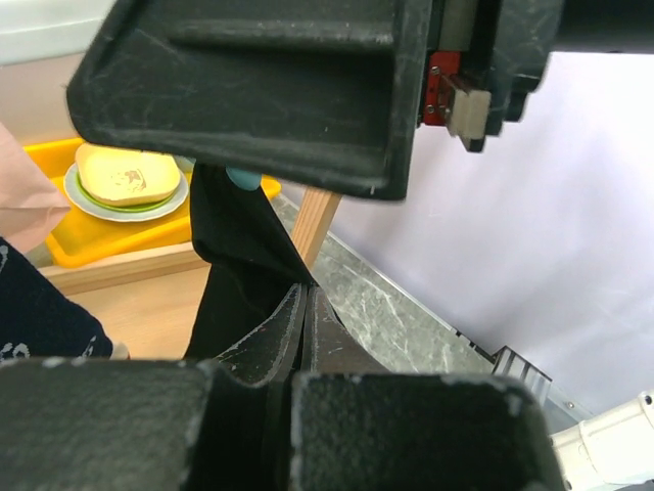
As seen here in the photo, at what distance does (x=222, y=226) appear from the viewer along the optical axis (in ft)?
0.456

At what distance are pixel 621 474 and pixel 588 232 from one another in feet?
1.098

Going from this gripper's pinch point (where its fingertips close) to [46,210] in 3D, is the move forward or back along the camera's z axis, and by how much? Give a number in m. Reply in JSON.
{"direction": "forward", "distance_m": 0.273}

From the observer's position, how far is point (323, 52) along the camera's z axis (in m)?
0.069

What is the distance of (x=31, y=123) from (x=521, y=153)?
2.371ft

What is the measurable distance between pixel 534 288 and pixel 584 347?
0.120 meters

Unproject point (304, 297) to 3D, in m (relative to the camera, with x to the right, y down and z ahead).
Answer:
(-0.007, 0.016, 0.131)

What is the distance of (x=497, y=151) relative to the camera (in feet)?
1.880

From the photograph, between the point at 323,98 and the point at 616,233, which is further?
the point at 616,233

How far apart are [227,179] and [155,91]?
0.170 ft

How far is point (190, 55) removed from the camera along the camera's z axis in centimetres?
7.9

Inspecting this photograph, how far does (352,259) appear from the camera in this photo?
753 mm

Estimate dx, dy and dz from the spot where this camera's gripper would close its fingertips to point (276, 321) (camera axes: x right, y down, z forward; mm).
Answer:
(-7, 2, -42)

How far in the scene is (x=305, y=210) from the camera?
0.494 m

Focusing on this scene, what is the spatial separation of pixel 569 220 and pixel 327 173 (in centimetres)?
59.6

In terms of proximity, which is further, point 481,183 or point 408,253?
point 408,253

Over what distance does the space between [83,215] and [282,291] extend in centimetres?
59.1

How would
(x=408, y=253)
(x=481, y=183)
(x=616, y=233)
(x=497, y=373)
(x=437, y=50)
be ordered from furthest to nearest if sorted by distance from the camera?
(x=408, y=253), (x=497, y=373), (x=481, y=183), (x=616, y=233), (x=437, y=50)

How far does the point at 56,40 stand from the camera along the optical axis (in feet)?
1.827

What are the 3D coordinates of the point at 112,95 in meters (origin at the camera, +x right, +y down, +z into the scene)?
(-0.046, -0.033, 0.086)

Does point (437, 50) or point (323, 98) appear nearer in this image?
point (323, 98)

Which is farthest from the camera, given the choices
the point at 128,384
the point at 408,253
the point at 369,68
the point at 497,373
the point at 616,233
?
the point at 408,253

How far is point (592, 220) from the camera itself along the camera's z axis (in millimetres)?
539

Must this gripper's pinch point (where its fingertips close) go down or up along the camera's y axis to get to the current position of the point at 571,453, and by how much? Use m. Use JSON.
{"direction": "down", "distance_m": 0.165}

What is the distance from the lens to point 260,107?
0.079 m

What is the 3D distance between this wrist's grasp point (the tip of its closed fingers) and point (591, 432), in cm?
33.3

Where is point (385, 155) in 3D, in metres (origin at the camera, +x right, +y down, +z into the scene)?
(0.010, -0.015, 0.067)
